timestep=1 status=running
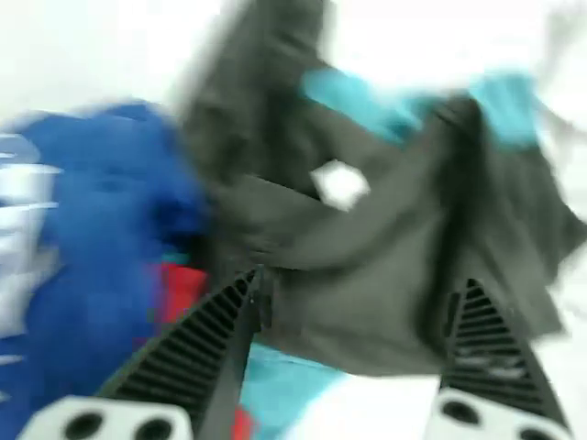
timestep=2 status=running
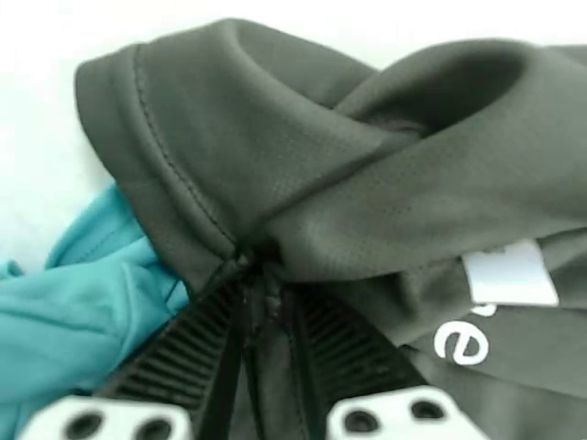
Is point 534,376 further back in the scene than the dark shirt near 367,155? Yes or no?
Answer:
yes
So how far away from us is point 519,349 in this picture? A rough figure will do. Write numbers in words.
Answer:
thirteen centimetres
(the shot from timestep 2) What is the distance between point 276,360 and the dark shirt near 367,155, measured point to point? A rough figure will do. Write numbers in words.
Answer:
seven centimetres
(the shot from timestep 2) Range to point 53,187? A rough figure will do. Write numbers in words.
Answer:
fourteen centimetres
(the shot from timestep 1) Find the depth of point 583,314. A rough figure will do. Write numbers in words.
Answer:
twenty-four centimetres
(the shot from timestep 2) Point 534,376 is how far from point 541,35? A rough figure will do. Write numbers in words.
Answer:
eleven centimetres
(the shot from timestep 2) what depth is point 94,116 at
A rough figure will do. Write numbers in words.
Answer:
thirteen centimetres
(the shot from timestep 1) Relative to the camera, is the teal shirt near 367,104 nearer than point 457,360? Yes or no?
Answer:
no
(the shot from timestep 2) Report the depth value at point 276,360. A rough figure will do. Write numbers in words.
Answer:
thirteen centimetres
